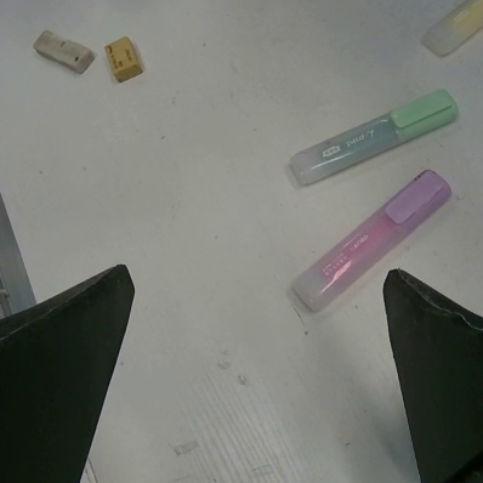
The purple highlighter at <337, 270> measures 2.4 cm across.
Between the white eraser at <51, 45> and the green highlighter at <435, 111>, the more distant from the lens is the white eraser.
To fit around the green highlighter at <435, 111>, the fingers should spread 2.2 cm.
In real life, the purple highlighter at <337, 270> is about 11.5 cm long.
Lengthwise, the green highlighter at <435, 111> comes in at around 11.7 cm.
